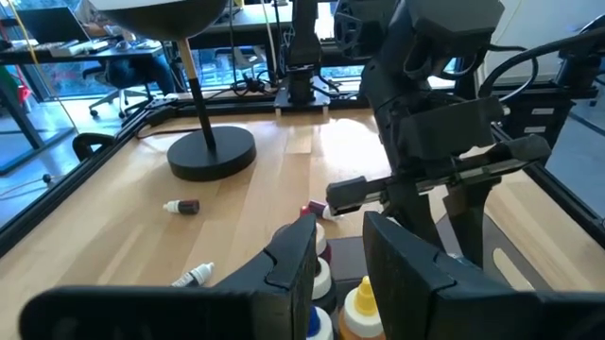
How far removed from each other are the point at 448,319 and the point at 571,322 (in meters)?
0.02

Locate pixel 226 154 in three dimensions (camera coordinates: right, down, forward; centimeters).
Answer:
(-13.4, -3.2, 52.4)

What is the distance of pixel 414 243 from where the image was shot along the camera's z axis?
78 millimetres

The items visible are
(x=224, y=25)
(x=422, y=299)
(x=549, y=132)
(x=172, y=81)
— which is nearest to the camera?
(x=422, y=299)

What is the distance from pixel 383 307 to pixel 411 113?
20.3 centimetres

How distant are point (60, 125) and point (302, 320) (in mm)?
4044

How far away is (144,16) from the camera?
361mm

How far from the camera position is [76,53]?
70.91 inches

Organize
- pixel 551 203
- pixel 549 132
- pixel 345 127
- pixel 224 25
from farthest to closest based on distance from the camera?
pixel 224 25 > pixel 549 132 > pixel 345 127 > pixel 551 203

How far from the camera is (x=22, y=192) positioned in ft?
7.13

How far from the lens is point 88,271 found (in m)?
0.36

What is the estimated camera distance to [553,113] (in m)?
0.70

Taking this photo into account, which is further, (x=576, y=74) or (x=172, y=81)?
(x=172, y=81)

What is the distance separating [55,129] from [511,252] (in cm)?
390.7

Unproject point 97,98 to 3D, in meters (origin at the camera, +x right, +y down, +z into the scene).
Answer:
(-2.402, -0.865, 3.516)

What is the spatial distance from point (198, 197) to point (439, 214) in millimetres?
348

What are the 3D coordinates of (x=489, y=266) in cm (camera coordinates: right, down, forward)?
(20.3, 10.3, 33.5)

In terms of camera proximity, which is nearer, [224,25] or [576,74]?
[576,74]

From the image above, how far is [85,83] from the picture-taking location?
3.44 metres

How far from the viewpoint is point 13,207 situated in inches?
79.43

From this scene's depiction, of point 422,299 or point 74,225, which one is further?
point 74,225

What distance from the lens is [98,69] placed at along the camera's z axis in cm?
275.7

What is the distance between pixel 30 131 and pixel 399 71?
11.613 feet
